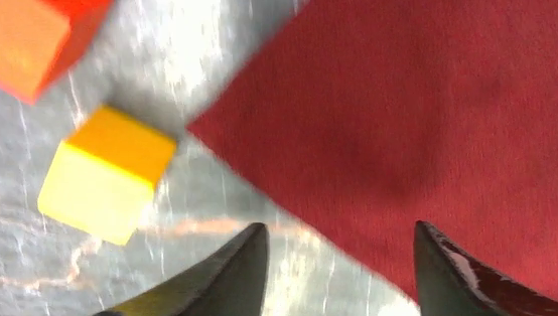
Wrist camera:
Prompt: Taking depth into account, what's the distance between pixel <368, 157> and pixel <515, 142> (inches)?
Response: Roughly 1.9 inches.

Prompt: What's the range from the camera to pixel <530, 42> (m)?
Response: Estimated at 0.117 meters.

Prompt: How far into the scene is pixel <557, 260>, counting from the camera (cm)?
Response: Roughly 15.9 centimeters from the viewpoint.

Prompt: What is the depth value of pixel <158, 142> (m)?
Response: 0.142 meters from the camera.

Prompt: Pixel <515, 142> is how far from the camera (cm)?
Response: Depth: 13.4 centimeters.

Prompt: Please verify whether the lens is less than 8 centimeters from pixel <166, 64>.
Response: no

